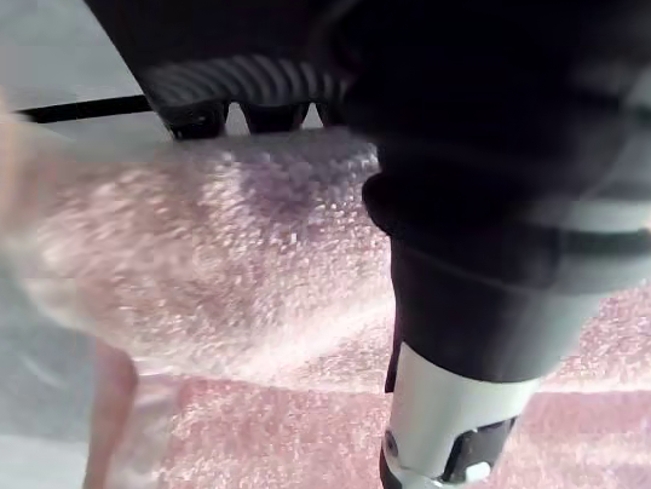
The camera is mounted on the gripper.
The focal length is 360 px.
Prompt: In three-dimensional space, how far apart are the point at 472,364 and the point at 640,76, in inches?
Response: 1.7

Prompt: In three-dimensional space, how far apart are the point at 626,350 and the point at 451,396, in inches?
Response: 4.5

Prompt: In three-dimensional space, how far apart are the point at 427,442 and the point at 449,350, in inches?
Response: 1.0

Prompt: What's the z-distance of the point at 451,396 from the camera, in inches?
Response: 2.4

